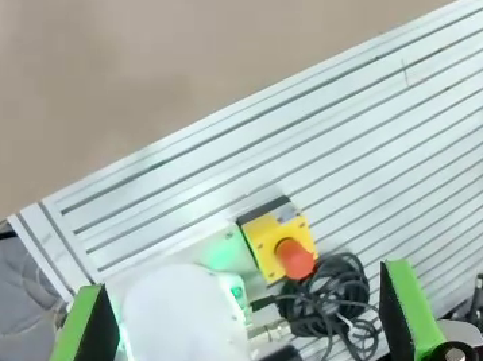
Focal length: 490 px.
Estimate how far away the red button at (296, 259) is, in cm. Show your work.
Real size: about 5.0 cm
Edges: (286, 239), (305, 276)
Size in the image = sqrt((305 - 286)^2 + (276 - 239)^2) = 42 px
Depth = focal length * real size / size in the image = 490 * 5.0 / 42 = 58.3 cm
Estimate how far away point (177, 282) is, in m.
0.576
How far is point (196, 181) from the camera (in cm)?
58.3
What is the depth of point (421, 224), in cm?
73.7
